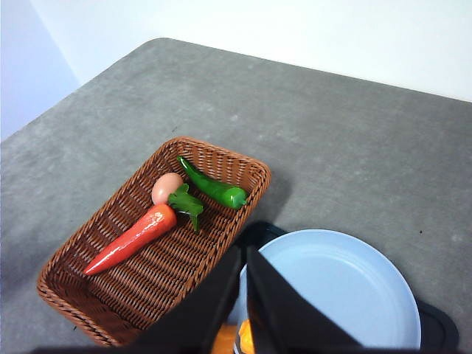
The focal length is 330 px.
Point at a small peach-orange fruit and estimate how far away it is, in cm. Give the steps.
Pixel: (167, 186)
Edge pixels: (152, 202), (177, 173)
Size in pixels = √((177 − 152)² + (202 − 173)²) = 38 px
Physical size ≈ 5.5 cm
Distance from the camera = focal length × physical size / size in pixels = 330 × 5.5 / 38 = 47.8 cm
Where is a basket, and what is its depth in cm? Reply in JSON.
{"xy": [222, 151], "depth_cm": 50.3}
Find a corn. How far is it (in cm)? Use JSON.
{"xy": [243, 341], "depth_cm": 35.6}
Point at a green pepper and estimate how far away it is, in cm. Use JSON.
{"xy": [210, 186], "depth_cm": 48.3}
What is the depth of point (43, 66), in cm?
107.1
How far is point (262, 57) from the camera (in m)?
0.787
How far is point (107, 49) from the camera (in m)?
1.113
